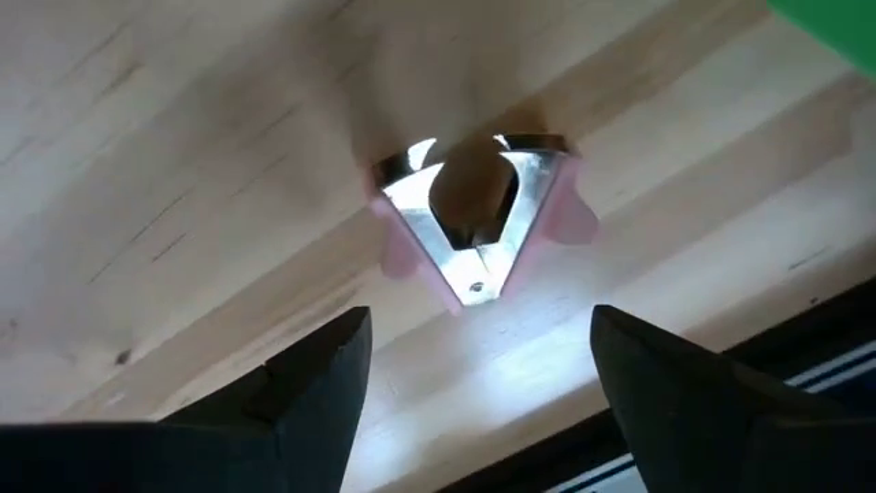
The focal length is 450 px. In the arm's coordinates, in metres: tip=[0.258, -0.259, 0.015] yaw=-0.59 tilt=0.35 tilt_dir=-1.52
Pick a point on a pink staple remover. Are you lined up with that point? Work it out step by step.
Pink staple remover: pixel (471, 218)
Where the gripper would land: (476, 294)
Gap right in the picture ≈ 0.001 m
Gap up in the picture ≈ 0.016 m
Picture right, in the arm's axes = (cos(yaw), sin(yaw)) = (cos(-0.59), sin(-0.59)) = (0.831, -0.556)
Picture up, in the arm's axes = (-sin(yaw), cos(yaw)) = (0.556, 0.831)
Move = gap right · picture right + gap up · picture up = 0.001 · (0.831, -0.556) + 0.016 · (0.556, 0.831) = (0.010, 0.013) m
Target = tip + move = (0.258, -0.259) + (0.010, 0.013) = (0.268, -0.246) m
Distance to move = √(0.010² + 0.013²) = 0.016 m
Lined up (within 0.02 m)? 0.016 < 0.02, so yes
